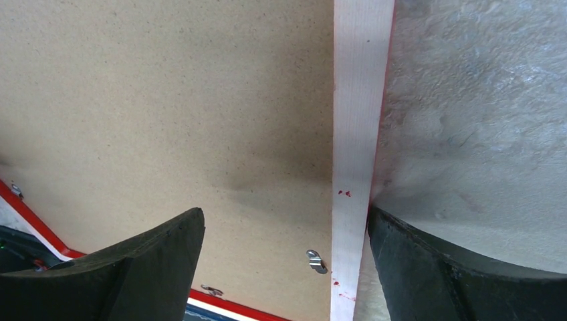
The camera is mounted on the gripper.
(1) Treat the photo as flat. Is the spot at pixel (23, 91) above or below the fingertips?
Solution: Above
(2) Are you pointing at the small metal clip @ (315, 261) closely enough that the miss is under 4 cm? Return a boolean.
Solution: False
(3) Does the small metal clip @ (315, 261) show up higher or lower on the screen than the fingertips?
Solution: Lower
